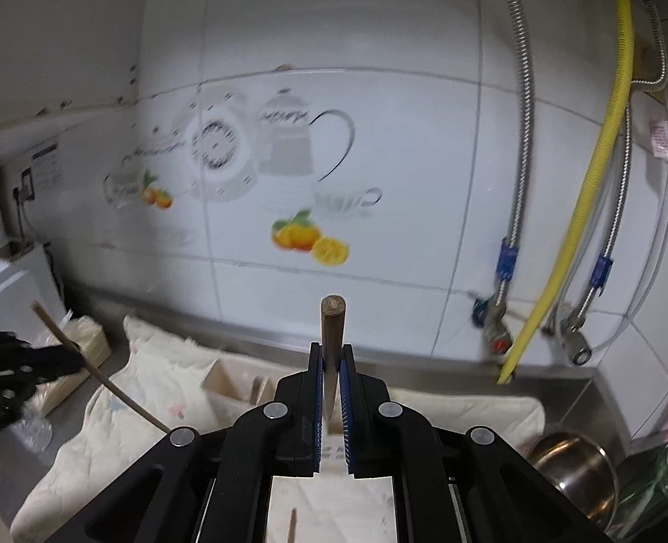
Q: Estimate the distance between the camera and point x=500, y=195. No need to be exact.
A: 293mm
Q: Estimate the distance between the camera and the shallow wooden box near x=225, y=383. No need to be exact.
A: 348mm
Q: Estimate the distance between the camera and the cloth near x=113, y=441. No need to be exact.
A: 320mm
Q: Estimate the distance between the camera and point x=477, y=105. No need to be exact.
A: 257mm
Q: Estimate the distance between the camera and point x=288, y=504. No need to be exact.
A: 294mm
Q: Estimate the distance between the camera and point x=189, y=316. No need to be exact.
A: 466mm
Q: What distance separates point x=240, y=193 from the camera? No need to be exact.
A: 358mm
